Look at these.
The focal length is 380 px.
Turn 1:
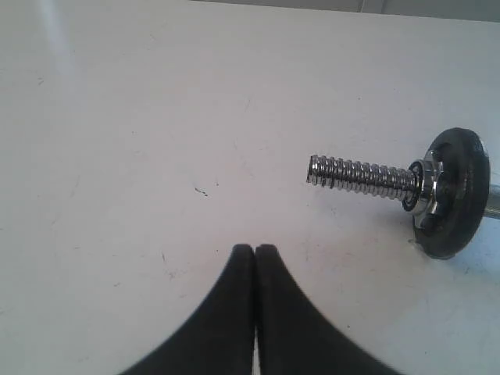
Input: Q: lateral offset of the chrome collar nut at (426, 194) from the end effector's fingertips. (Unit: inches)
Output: right 4.2 inches
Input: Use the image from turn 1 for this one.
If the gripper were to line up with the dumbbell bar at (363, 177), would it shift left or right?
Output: right
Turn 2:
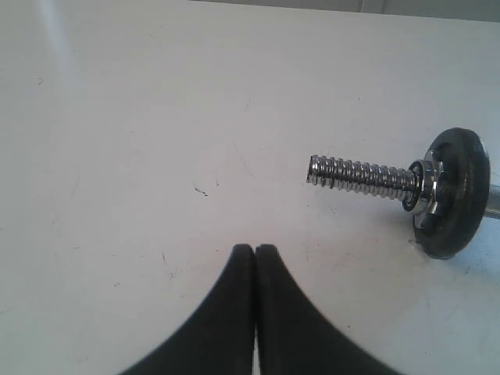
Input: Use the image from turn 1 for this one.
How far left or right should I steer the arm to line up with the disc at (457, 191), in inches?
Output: right 4.7 inches
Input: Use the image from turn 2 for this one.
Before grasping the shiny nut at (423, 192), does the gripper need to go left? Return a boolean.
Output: false
